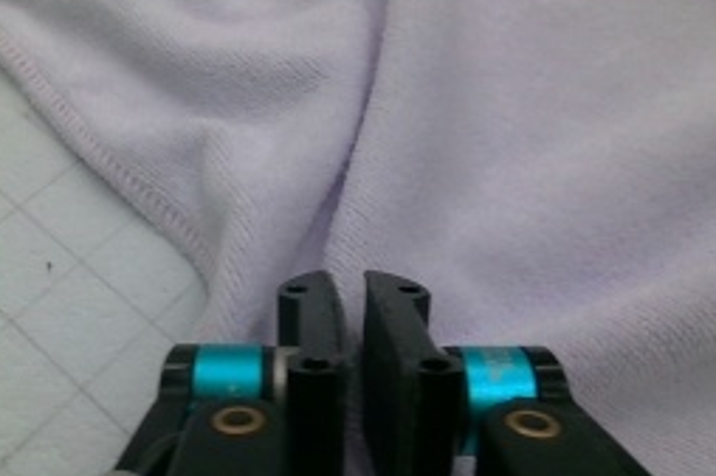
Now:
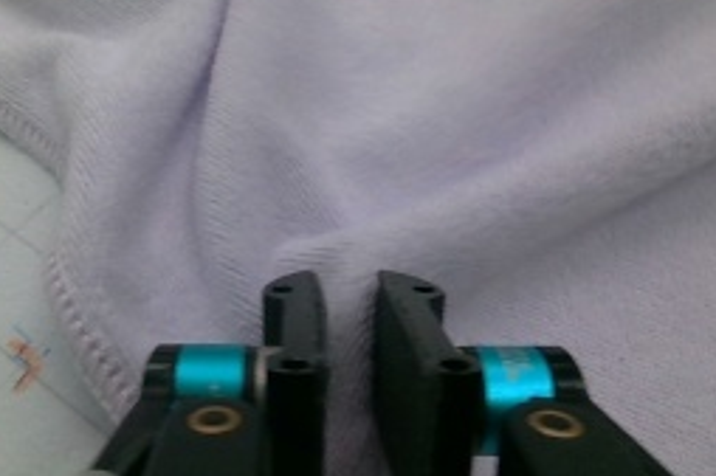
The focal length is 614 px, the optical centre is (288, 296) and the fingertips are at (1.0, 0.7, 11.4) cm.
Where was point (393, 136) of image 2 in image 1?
[529, 238]
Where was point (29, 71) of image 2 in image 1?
[174, 157]
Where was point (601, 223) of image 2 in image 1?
out of view
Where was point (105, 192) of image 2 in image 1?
[254, 295]
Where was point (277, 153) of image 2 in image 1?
[411, 246]
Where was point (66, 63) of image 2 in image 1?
[212, 153]
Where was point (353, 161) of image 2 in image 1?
[487, 262]
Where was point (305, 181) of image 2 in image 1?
[439, 278]
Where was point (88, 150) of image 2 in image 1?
[238, 249]
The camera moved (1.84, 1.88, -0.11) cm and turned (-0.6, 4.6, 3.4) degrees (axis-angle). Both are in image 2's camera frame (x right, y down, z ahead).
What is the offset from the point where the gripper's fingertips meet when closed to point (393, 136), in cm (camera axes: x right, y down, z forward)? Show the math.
Match in image 1: (529, 238)
Lens distortion: small
Corrected for the turn = (529, 238) rotated by (0.6, -4.6, -3.4) degrees = (470, 221)
Disparity in y = 221 - 136 = 85 px
Pixels from centre = 221 - 296 = -75 px
Depth = (focal length · move down - pixels from centre · move ahead) / disparity = (614 · 1.88 - (-75) · (-0.11)) / 85 = (1154.32 - 8.25) / 85 = 1146.07 / 85 = 13.5 cm
Right of the camera = (x - centre x) · depth / focal length = (393 - 288) · 13.5 / 614 = 2.3 cm
Down from the camera = (y - centre y) · depth / focal length = (136 - 296) · 13.5 / 614 = -3.5 cm
Offset = (right, down, depth) - fingertips = (2.3, -3.5, 13.5) - (1.0, 0.7, 11.4) = (1.3, -4.2, 2.1) cm
Between the fingers? no
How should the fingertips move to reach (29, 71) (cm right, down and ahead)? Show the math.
Match in image 1: (174, 157)
Lens distortion: small
Corrected for the turn = (174, 157) rotated by (0.6, -4.6, -3.4) degrees = (113, 156)
Disparity in y = 156 - 71 = 85 px
Pixels from centre = 156 - 296 = -140 px
Depth = (focal length · move down - pixels from centre · move ahead) / disparity = (614 · 1.88 - (-140) · (-0.11)) / 85 = (1154.32 - 15.4) / 85 = 1138.92 / 85 = 13.4 cm
Right of the camera = (x - centre x) · depth / focal length = (29 - 288) · 13.4 / 614 = -5.7 cm
Down from the camera = (y - centre y) · depth / focal length = (71 - 296) · 13.4 / 614 = -4.9 cm
Offset = (right, down, depth) - fingertips = (-5.7, -4.9, 13.4) - (1.0, 0.7, 11.4) = (-6.7, -5.6, 2.0) cm
Between the fingers? no
